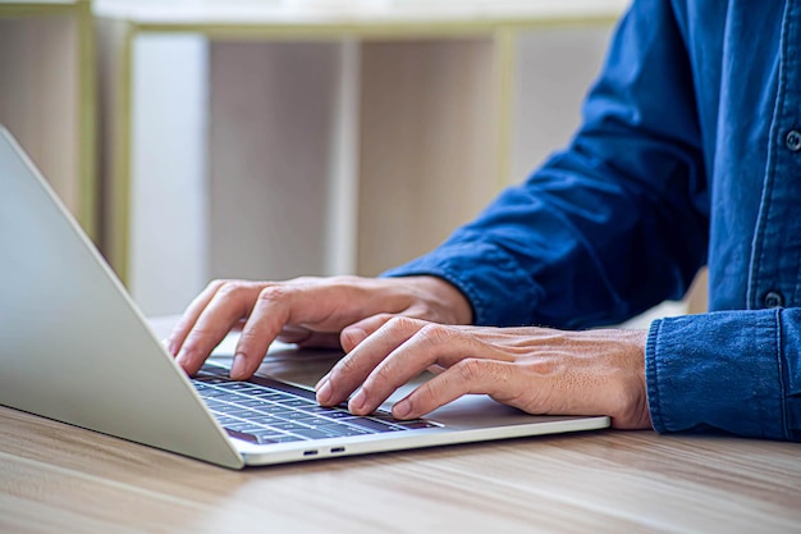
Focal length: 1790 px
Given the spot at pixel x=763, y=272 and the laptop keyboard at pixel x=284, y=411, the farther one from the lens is the spot at pixel x=763, y=272.
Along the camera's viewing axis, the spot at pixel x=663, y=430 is 107.0 cm out.
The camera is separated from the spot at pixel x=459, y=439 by 101.6 cm.
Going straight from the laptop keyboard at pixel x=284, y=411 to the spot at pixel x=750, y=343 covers 28.4 cm.
